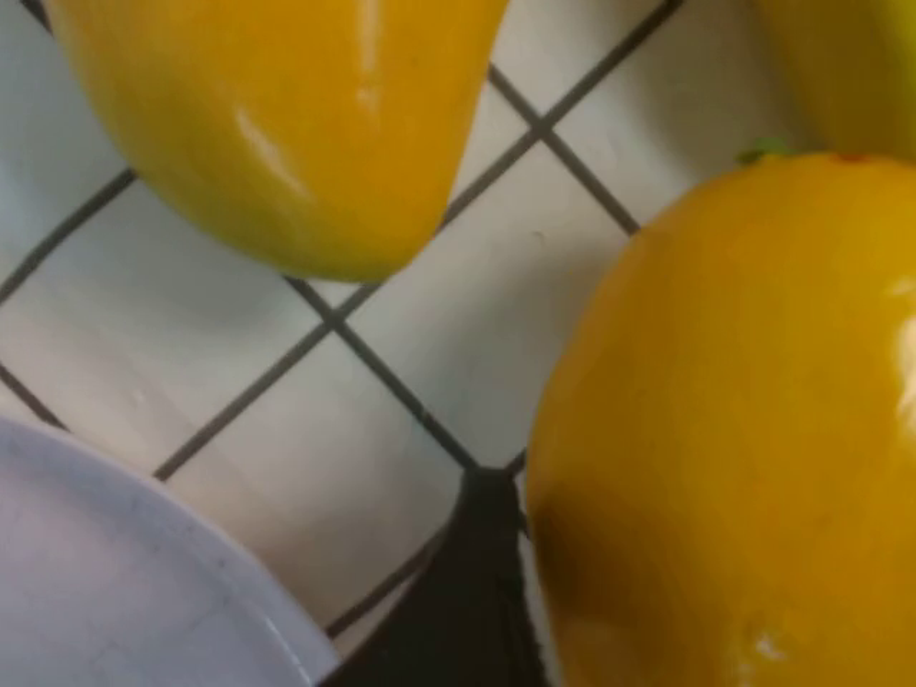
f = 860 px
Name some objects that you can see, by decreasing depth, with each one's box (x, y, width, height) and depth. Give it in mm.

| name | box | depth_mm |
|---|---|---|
| white plate | [0, 418, 336, 269] | 147 |
| yellow mango | [756, 0, 160, 159] | 116 |
| yellow mango | [46, 0, 461, 281] | 101 |

